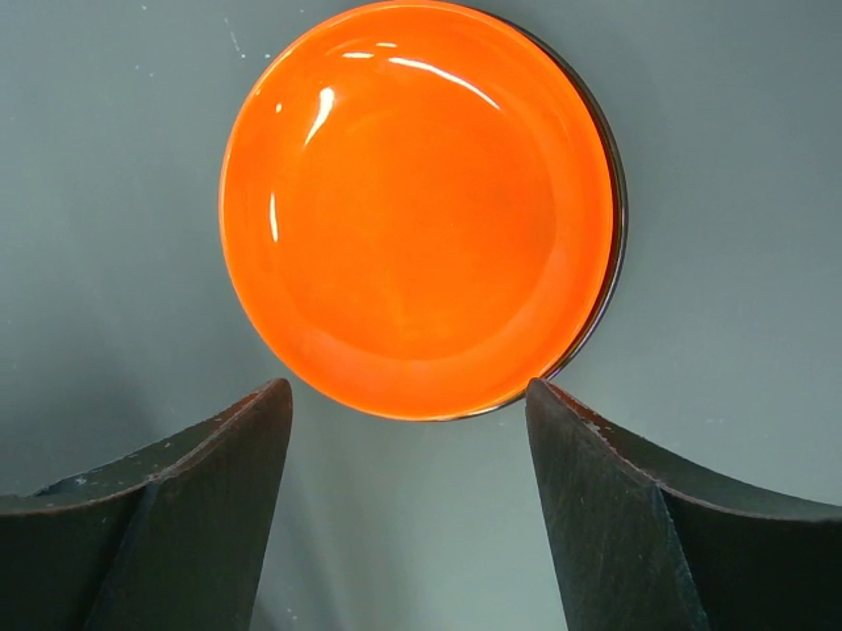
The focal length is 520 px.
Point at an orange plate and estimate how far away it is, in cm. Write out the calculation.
Position in the image: (416, 203)
Endpoints: (222, 184), (611, 235)
Size in the image = √((611 - 222)² + (235 - 184)²) = 392 px
True size ≈ 15.1 cm
Depth = focal length · true size / size in the image = 520 · 15.1 / 392 = 20.0 cm
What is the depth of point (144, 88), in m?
0.242
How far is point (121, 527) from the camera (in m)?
0.062
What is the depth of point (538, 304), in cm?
19.2
